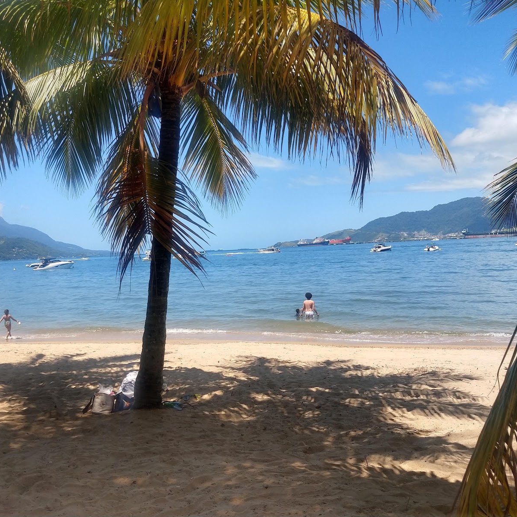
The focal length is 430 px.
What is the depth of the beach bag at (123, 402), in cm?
519.1
